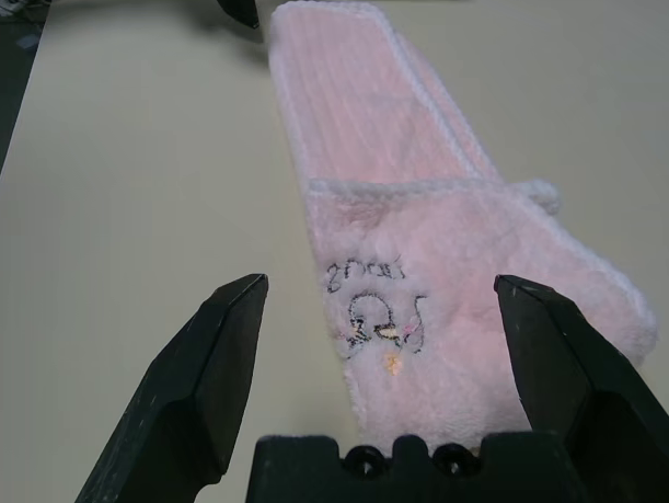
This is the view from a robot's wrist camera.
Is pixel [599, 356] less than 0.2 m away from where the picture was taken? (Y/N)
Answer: Y
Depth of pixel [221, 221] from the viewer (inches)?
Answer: 9.5 in
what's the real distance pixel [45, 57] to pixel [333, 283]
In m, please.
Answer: 0.299 m
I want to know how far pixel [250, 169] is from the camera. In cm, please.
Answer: 27.0 cm
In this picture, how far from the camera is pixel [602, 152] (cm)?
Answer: 31.5 cm
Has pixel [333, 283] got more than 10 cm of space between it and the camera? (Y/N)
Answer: Y
